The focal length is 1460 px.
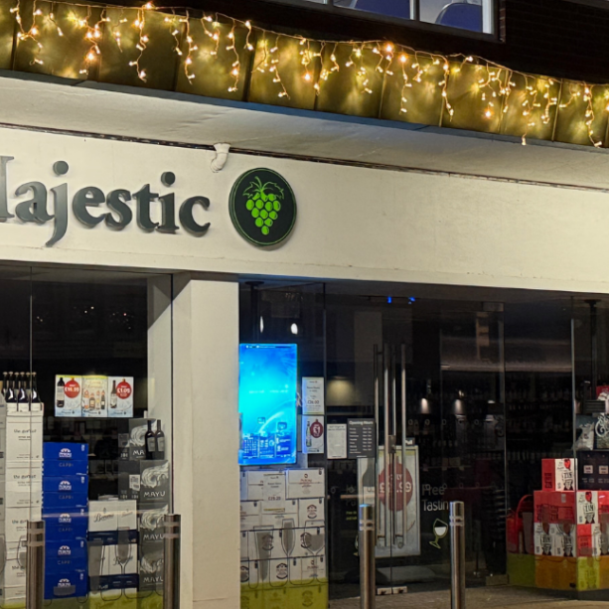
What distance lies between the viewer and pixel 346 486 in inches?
548

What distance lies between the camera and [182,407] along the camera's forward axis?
40.0ft

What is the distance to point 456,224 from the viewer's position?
13.6 metres

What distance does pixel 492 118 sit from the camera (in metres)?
12.2

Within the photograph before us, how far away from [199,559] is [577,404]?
16.1 feet

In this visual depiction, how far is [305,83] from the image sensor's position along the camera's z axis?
11285mm

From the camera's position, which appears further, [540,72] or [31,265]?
[540,72]

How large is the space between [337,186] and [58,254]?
270 centimetres

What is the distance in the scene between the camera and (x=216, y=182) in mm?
12218

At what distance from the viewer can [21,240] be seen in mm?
11262

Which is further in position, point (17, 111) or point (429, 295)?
point (429, 295)

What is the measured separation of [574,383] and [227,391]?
4466 millimetres

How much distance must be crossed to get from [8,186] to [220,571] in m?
3.61

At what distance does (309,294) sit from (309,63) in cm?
266

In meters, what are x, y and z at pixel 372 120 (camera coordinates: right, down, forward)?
(0.54, -1.46, 11.64)

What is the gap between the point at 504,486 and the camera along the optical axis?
50.2ft

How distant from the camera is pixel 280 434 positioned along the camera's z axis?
43.4ft

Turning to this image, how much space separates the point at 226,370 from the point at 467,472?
3858 millimetres

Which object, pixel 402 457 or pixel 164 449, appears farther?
pixel 402 457

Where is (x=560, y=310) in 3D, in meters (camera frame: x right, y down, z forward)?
(2.67, 0.06, 15.15)

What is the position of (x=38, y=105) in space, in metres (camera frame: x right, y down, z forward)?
(-1.94, -1.45, 10.83)
